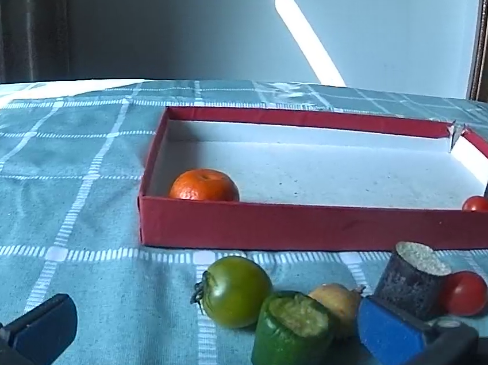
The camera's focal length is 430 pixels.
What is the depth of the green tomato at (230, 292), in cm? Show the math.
Real span ≈ 3.4 cm
Opposite edges: (216, 323), (247, 259)
Span in pixels = √((247 − 216)² + (323 − 259)²) = 71 px
Depth = focal length × real span ÷ span in pixels = 430 × 3.4 ÷ 71 = 20.6 cm
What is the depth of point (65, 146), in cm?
39.0
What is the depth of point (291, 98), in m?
0.596
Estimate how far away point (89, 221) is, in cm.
28.0
